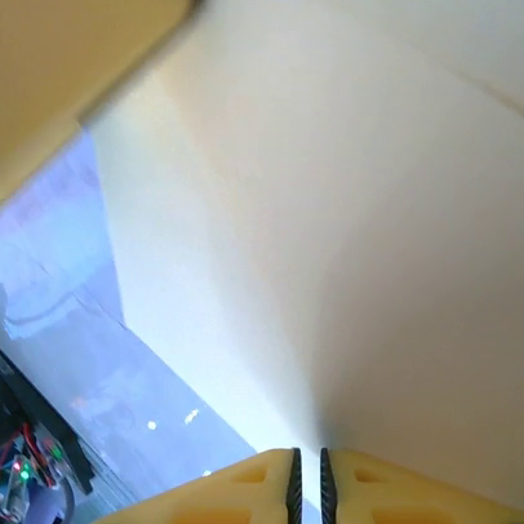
Q1. The paper at (452, 243), left or right of the fingertips, and how much? Report lengths in cm.
A1. 1.4 to the right

Q2. Which way, up or down in its own camera frame, should the end effector shift to point directly at the paper at (452, 243)?
A2. up

